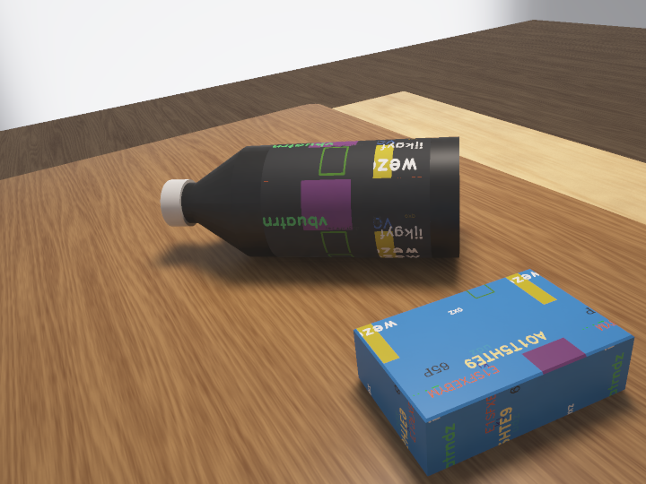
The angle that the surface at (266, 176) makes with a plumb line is 49 deg.
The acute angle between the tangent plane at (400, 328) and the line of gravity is 90 deg.
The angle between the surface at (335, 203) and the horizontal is 70 deg.
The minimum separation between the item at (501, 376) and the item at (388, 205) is 43 mm.
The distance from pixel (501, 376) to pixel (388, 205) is 120 mm.
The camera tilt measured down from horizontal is 28 deg.
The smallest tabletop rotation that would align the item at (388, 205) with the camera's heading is 75 deg.
